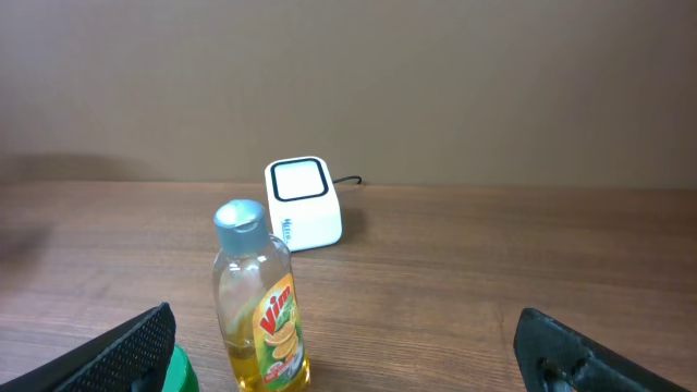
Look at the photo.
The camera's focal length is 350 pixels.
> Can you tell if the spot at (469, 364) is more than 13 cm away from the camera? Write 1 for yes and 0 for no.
1
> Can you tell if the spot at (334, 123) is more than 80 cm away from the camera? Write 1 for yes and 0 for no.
0
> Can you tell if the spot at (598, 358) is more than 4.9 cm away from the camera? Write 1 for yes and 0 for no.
1
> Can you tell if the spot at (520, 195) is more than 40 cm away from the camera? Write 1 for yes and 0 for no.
1
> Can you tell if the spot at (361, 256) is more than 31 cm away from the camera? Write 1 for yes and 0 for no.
1
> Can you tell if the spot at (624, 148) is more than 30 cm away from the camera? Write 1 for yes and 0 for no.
1
